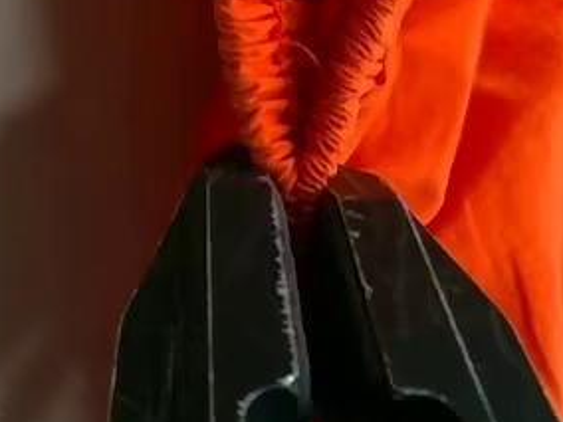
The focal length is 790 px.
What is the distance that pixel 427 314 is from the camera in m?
0.069

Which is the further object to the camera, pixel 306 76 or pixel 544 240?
pixel 544 240

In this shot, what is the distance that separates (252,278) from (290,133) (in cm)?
2.0

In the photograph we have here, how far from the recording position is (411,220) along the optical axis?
0.254 feet

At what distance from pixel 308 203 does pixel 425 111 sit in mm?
38

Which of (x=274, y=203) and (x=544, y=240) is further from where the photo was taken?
(x=544, y=240)

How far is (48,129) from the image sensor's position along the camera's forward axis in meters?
0.101

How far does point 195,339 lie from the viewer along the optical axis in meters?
0.064

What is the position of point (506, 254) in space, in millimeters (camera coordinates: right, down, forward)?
(40, 7, 145)

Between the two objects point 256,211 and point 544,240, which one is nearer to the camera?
point 256,211

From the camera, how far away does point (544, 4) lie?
0.148m

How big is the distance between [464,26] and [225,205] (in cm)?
6.1

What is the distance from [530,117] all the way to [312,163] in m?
0.075

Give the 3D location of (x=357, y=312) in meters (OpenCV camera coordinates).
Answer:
(0.006, 0.009, 0.069)

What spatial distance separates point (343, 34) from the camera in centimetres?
8.3

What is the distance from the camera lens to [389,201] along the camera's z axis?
0.259 ft

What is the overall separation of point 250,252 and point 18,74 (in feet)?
0.144

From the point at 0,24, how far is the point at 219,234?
0.138 ft

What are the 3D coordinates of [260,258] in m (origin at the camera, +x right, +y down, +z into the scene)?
(-0.002, 0.004, 0.071)

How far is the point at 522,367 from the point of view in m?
0.067

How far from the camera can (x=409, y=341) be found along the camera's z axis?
2.61 inches
